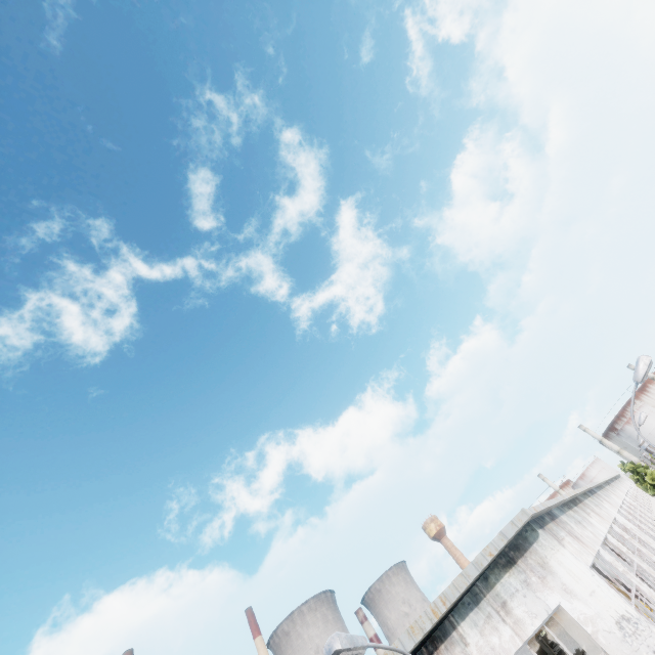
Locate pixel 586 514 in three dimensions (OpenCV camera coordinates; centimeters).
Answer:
(1404, 1011, 1772)

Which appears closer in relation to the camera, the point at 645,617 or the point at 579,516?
the point at 645,617

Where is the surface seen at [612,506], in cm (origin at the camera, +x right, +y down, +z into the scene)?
(2169, 1359, 2492)

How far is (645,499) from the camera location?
149 ft

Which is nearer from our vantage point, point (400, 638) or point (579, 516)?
point (400, 638)

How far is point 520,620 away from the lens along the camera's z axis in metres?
11.0

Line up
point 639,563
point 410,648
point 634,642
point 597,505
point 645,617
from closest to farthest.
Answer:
1. point 634,642
2. point 645,617
3. point 410,648
4. point 639,563
5. point 597,505

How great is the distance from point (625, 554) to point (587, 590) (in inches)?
347

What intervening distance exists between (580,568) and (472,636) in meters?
4.57

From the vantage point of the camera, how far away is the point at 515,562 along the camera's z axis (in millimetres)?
11477

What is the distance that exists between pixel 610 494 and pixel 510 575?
27.6m

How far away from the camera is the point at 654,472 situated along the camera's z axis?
72.7 meters

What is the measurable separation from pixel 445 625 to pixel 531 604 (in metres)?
3.39

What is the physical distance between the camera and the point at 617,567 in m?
13.0

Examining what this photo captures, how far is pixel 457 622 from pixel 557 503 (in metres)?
6.68

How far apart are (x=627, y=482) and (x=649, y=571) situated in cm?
5696

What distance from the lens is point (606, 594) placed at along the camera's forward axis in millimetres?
9852

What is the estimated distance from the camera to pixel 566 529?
522 inches

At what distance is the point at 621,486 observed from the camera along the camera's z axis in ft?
141

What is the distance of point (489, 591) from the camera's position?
11.7 metres

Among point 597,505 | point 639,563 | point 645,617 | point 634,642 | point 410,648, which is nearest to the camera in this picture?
point 634,642

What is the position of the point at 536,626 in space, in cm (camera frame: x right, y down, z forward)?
(681, 973, 1065)

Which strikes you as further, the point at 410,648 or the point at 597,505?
the point at 597,505
